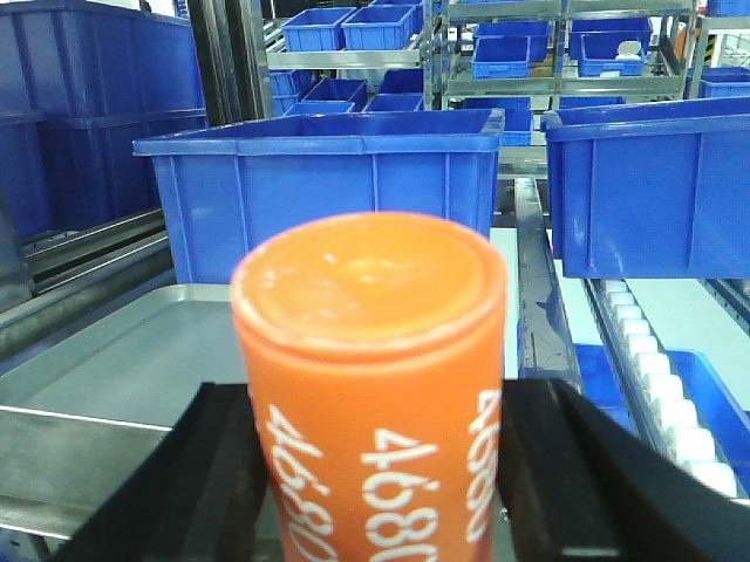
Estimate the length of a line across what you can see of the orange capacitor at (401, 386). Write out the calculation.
Real size ≈ 3.9 cm
Opposite edges: (249, 386), (500, 386)
Size in the image = 500 − 249 = 251 px
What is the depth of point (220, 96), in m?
1.083
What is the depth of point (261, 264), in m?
0.097
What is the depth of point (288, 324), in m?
0.081
